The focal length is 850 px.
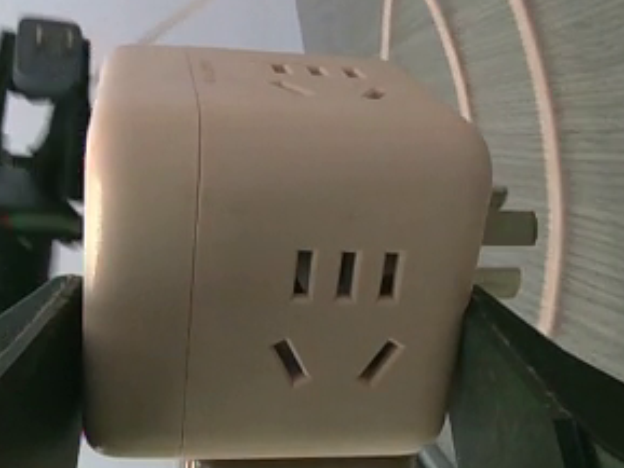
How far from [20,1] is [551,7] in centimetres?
63.6

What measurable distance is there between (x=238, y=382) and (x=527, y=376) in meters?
0.042

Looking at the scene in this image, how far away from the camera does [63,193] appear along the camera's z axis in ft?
1.359

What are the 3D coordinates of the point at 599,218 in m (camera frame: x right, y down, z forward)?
(0.076, -0.004, 0.228)

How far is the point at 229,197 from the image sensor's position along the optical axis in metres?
0.112

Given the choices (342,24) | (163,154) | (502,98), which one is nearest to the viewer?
(163,154)

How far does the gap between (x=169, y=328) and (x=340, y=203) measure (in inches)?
1.16

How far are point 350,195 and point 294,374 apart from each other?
2.9 centimetres

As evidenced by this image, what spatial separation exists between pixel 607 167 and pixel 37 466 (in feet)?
0.530

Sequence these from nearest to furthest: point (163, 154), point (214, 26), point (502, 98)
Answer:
point (163, 154) → point (502, 98) → point (214, 26)

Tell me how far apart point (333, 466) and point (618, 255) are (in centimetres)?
11.4

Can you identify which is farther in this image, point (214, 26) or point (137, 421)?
point (214, 26)

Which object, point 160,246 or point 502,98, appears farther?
point 502,98

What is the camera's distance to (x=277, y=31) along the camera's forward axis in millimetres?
780

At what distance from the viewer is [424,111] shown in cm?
12.5

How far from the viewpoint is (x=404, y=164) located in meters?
0.116

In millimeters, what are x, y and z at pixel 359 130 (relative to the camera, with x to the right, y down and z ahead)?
(6, -14, 117)

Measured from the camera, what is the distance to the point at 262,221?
114mm

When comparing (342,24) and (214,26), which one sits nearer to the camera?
(342,24)

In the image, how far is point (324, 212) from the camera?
4.54 inches

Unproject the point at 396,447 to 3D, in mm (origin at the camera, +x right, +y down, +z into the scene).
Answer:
(13, 33, 135)

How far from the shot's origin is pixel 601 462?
7.8cm

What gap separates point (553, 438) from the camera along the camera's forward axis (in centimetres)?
9.0
